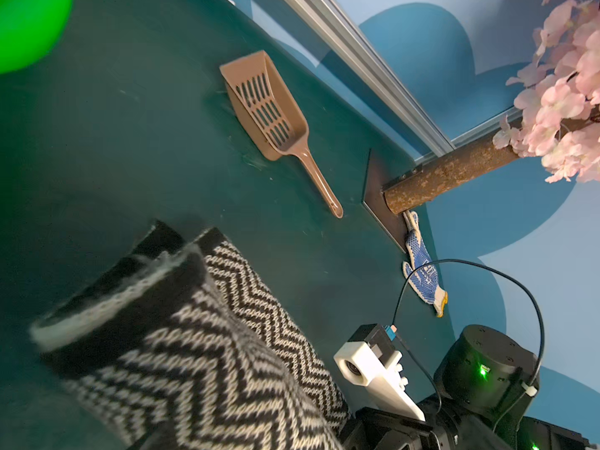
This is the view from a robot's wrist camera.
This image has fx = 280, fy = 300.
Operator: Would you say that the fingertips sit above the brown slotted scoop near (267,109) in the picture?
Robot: no
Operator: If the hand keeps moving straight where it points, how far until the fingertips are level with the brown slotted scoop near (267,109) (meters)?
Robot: 0.279m
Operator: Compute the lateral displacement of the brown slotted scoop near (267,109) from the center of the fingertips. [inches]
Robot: 2.2in left
